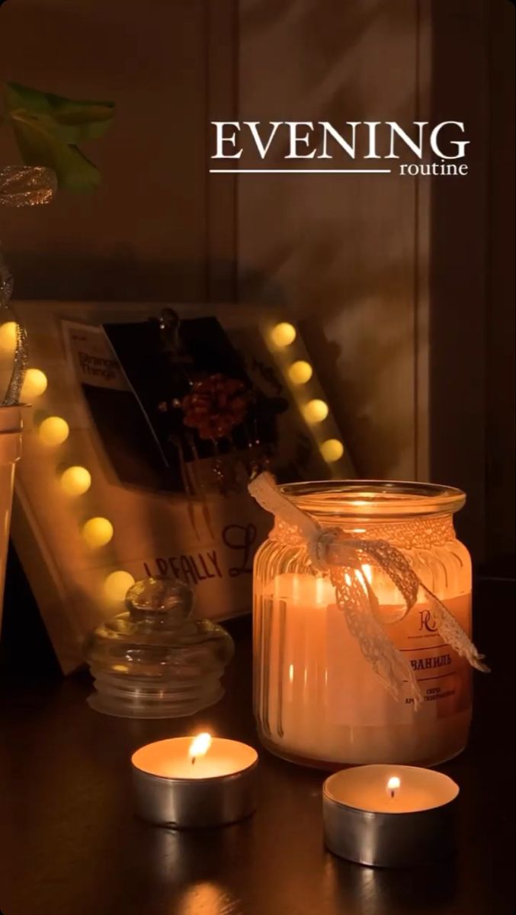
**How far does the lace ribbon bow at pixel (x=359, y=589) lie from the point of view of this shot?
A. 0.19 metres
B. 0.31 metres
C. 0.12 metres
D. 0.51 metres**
D

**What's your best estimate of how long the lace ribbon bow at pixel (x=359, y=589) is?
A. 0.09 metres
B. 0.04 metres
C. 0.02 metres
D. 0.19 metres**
A

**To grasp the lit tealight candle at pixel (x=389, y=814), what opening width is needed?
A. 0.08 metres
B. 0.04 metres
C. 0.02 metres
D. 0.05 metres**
B

